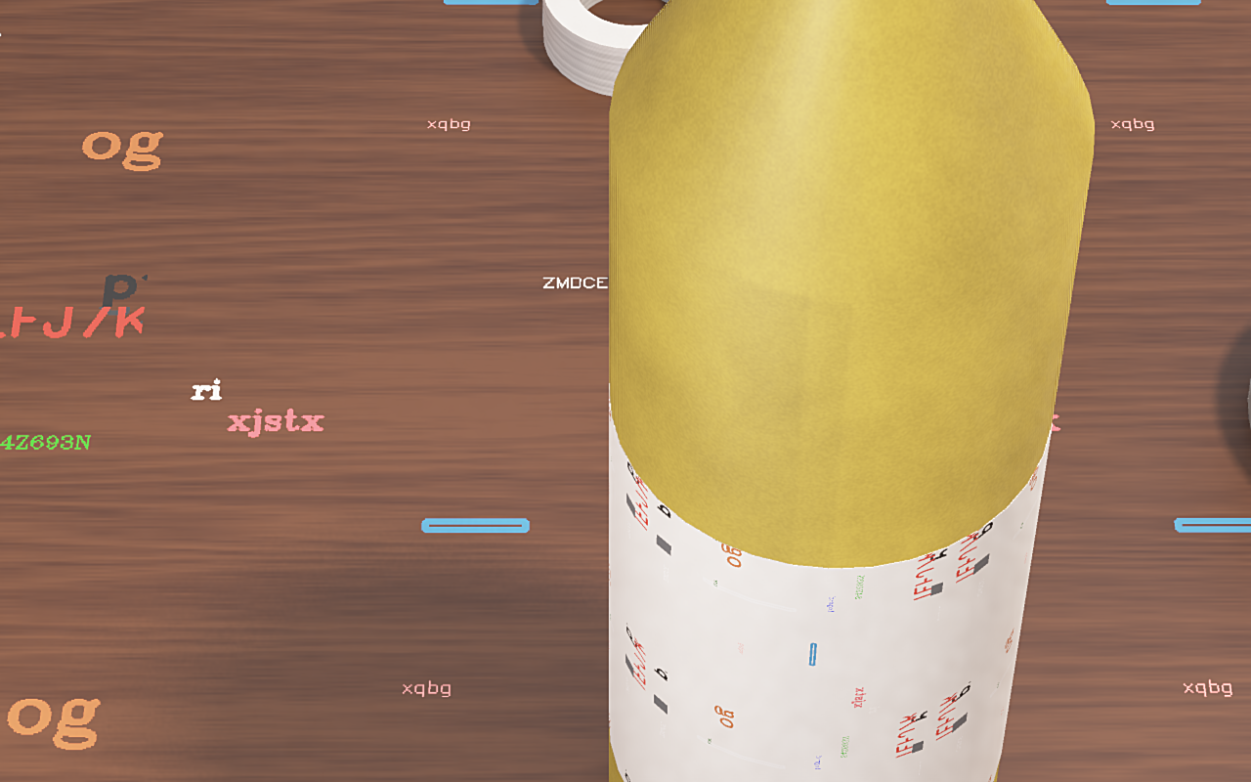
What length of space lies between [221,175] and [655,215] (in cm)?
34.5

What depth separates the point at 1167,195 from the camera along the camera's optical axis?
0.94 m

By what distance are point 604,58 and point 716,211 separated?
349 millimetres

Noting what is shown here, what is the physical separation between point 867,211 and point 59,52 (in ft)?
1.40

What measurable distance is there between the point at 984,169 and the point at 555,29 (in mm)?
369

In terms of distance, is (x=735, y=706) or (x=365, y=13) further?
(x=365, y=13)

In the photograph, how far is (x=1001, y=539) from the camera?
0.68 metres

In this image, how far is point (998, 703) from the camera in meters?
0.74

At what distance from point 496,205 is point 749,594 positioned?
27.9cm

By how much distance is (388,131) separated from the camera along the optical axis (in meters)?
0.95

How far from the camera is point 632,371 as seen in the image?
2.170 feet

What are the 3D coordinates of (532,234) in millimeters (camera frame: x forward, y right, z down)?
(931, -25, -42)

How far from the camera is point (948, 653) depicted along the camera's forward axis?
0.70 meters

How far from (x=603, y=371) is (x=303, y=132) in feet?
0.39

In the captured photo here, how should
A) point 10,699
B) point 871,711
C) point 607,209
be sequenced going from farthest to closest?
point 607,209 > point 10,699 > point 871,711

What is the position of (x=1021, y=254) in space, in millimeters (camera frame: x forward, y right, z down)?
(615, 69, -24)

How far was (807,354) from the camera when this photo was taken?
620 millimetres

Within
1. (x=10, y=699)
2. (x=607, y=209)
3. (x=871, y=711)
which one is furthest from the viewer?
(x=607, y=209)

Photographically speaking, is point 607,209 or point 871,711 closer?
point 871,711

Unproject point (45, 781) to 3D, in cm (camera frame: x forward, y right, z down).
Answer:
(82.0, -13.6, 9.1)

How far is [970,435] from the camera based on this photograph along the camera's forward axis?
2.122 ft

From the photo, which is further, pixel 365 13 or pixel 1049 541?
pixel 365 13

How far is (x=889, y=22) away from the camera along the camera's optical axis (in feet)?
1.93
